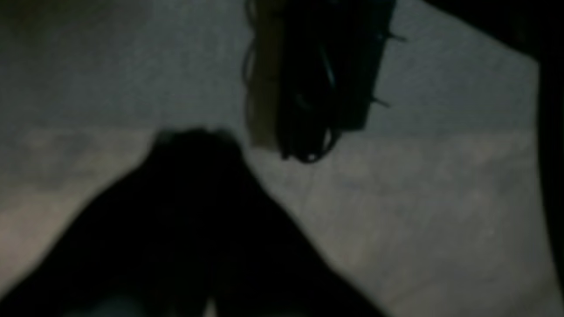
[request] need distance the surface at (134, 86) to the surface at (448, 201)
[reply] about 11.4 inches
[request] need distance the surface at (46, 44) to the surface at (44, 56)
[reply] about 0.3 inches
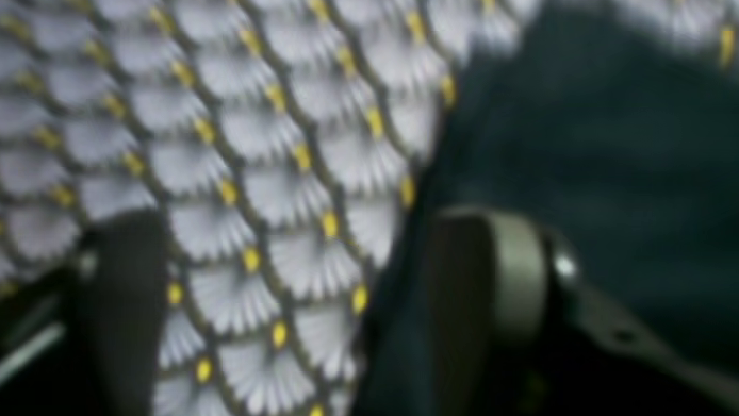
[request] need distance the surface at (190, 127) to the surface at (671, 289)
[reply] about 6.5 inches
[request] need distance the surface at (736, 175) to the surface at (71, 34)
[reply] about 9.4 inches
